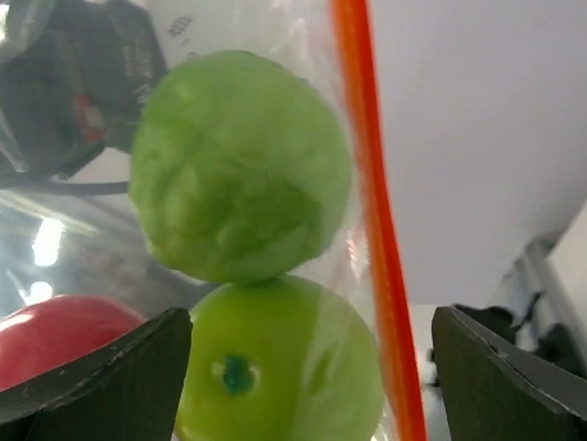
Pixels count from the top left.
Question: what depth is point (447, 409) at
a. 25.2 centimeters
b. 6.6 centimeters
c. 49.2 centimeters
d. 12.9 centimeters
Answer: d.

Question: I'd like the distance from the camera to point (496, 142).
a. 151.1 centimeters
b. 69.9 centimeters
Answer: b.

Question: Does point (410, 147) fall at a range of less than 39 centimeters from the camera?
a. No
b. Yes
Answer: a.

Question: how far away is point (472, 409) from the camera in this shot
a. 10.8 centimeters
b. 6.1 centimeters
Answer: a.

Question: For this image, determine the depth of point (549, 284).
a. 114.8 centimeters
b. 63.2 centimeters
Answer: b.

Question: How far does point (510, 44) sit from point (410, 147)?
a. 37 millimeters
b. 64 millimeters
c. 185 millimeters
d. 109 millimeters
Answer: c.

